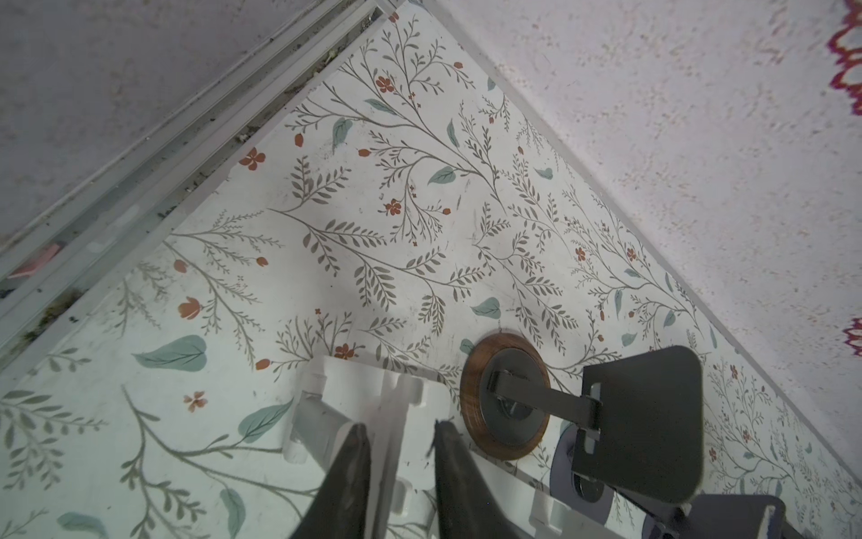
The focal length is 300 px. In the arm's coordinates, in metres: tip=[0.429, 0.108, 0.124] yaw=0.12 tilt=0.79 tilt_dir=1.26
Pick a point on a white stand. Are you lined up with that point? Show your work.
White stand: pixel (364, 392)
Going straight down, the gripper lands at: (403, 440)
Error right in the picture ≈ 0.020 m (measured in the arm's xy plane; from this camera angle, the point appears left of the landing spot)
Error up in the picture ≈ -0.002 m
Picture right, in the arm's axes = (cos(yaw), sin(yaw)) = (cos(0.12), sin(0.12)) = (0.993, 0.120)
Picture up, in the arm's axes = (-sin(yaw), cos(yaw)) = (-0.120, 0.993)
Move = error right * picture right + error up * picture up = 0.020 * (0.993, 0.120) + (-0.002) * (-0.120, 0.993) = (0.020, 0.000) m
Target = tip + move = (0.429, 0.108) + (0.020, 0.000) = (0.449, 0.108) m
Length of the move = sqrt(0.020^2 + 0.000^2) = 0.02000 m
Lined up (within 0.02 m)? 0.02000 >= 0.02, so no
